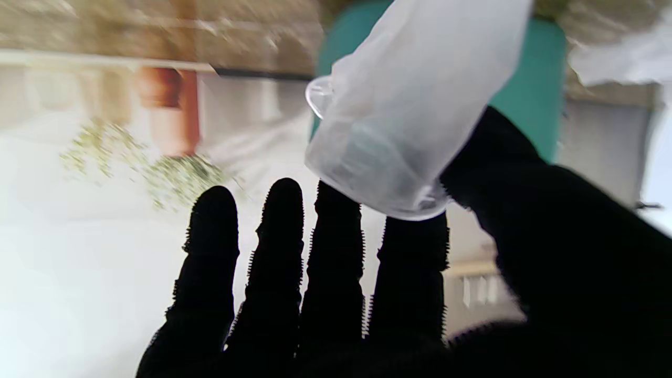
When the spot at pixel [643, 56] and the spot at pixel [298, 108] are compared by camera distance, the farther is the spot at pixel [298, 108].
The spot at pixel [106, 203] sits 20.8 in from the camera.
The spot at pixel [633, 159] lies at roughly 34.9 in from the camera.
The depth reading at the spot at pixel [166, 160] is 21.3 in.
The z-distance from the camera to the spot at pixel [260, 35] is 12.8 in.
